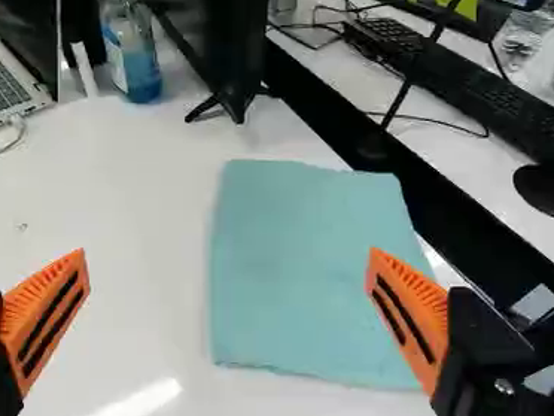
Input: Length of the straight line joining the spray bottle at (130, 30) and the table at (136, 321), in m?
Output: about 0.363 meters
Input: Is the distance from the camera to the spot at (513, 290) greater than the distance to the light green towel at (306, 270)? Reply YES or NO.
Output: YES
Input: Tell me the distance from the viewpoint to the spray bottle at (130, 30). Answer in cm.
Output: about 43.2 centimeters
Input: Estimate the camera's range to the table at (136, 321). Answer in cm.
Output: about 31.8 centimeters
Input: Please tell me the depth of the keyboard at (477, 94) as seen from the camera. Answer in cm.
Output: about 55.2 centimeters
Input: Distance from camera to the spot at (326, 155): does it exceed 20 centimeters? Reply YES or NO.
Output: YES
